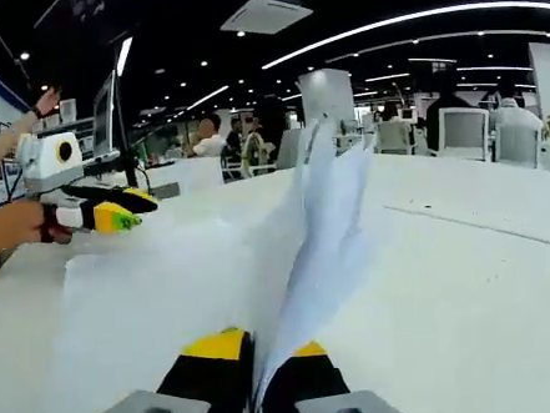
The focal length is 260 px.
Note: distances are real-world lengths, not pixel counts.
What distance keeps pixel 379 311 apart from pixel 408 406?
7.2cm

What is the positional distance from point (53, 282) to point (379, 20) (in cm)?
464.0

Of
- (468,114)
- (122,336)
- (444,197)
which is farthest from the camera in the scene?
(468,114)

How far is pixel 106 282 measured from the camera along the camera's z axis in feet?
0.701

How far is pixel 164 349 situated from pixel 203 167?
2.103m

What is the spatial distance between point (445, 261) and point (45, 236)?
0.459m

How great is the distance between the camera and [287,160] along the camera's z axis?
7.584 feet

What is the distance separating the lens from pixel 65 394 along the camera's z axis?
0.264ft

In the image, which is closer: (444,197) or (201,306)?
(201,306)

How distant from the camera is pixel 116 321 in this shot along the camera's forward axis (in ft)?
0.510

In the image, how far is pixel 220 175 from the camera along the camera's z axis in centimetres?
221.4

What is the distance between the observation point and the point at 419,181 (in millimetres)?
467

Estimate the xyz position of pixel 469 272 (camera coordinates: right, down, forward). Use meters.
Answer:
(0.155, 0.050, 0.161)

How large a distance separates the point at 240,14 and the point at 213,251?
339.6 cm

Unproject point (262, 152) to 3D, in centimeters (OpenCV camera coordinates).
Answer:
(-12.5, -55.7, 268.5)

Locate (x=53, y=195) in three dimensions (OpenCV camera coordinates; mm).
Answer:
(-253, -15, 222)

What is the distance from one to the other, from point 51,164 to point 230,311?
0.266m

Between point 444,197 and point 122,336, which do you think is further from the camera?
point 444,197

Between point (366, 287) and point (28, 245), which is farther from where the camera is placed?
point (28, 245)

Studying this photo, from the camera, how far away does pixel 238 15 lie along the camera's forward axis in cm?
263.5

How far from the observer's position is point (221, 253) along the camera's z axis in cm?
26.4

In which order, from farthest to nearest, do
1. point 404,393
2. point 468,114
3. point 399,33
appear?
point 399,33 > point 468,114 > point 404,393

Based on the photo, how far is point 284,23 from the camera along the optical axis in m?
3.016
